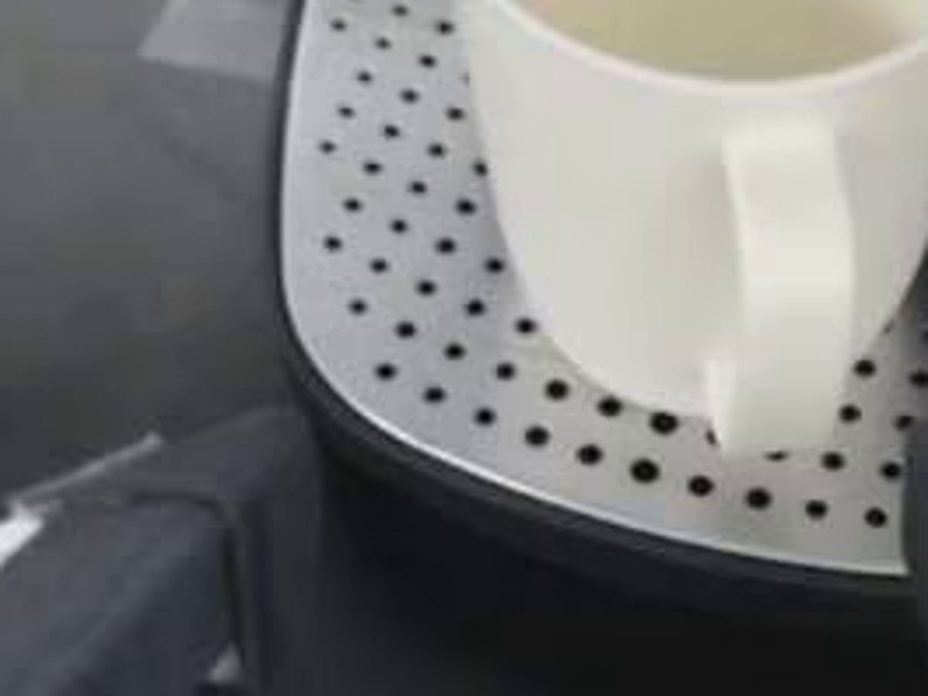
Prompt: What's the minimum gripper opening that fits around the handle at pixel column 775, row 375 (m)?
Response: The handle at pixel column 775, row 375: about 0.014 meters.

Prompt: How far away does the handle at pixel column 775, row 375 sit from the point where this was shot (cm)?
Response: About 29.5 centimeters.

